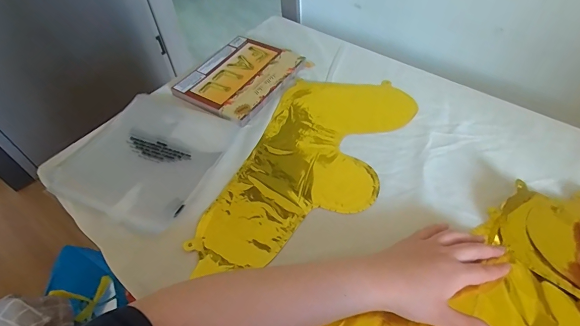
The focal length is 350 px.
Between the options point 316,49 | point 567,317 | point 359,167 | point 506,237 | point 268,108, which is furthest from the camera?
point 316,49

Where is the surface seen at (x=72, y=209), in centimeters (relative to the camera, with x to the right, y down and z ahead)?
(-29.7, 6.4, 47.8)

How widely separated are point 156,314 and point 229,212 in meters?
0.17

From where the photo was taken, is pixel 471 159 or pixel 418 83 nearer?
pixel 471 159

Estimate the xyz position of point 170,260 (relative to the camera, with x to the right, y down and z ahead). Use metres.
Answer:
(-0.148, 0.121, 0.431)

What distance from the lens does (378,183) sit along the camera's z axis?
0.48m

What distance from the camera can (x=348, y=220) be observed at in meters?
0.45

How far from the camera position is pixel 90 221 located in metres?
0.47

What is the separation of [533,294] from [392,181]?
20.1cm

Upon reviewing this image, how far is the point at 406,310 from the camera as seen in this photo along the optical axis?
34.6 centimetres

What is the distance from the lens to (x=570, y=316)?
0.36m

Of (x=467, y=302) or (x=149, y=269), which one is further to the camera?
(x=149, y=269)

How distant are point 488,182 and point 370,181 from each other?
0.16 metres

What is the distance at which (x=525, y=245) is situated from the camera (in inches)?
16.18

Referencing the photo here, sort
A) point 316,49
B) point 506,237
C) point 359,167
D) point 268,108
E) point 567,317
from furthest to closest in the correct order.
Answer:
point 316,49, point 268,108, point 359,167, point 506,237, point 567,317

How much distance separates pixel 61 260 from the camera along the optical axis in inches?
37.51

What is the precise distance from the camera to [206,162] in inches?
20.56

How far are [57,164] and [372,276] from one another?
491 millimetres

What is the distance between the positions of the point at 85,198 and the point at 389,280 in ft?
1.36

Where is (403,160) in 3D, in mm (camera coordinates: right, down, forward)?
(168, -3, 514)

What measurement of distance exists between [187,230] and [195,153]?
0.438 ft

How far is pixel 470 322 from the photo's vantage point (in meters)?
0.35

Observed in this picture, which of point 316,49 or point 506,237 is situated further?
point 316,49
